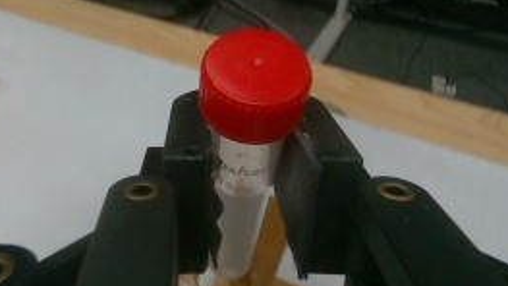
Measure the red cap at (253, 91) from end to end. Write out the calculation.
True span ≈ 1.9 cm
Edge pixels: (249, 141), (260, 30)
Span in the image = √((260 - 249)² + (141 - 30)²) = 112 px
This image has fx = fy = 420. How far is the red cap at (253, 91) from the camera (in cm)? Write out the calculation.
Distance = focal length · true span / span in the image = 420 · 1.9 / 112 = 7.1 cm
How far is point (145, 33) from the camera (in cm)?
50.8
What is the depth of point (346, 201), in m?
0.072
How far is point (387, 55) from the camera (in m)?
1.560
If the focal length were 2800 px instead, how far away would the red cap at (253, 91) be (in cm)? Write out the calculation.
Distance = focal length · true span / span in the image = 2800 · 1.9 / 112 = 47.5 cm
